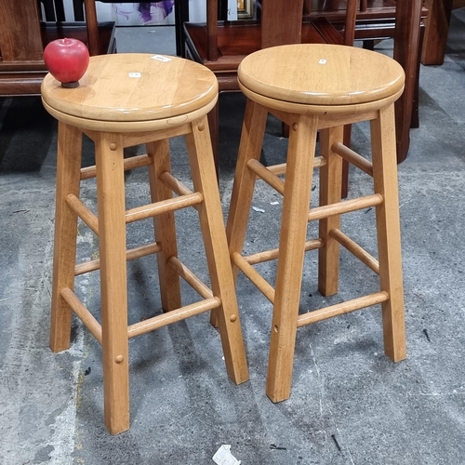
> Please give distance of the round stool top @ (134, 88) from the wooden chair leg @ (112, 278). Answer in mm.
I'd say 340 mm.
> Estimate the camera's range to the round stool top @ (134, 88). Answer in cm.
The depth is 164.1 cm.
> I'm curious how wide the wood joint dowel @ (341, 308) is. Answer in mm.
22 mm, roughly.
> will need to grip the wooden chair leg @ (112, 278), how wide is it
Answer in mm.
40 mm wide.
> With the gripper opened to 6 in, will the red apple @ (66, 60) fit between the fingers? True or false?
true
